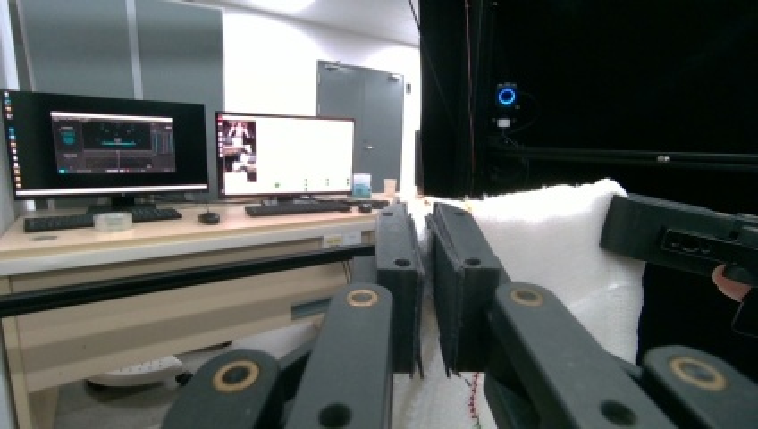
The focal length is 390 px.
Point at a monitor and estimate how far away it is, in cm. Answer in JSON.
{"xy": [283, 152], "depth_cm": 169.4}
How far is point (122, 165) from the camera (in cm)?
143.3
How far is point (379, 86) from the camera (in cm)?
497.3
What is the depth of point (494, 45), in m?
1.361
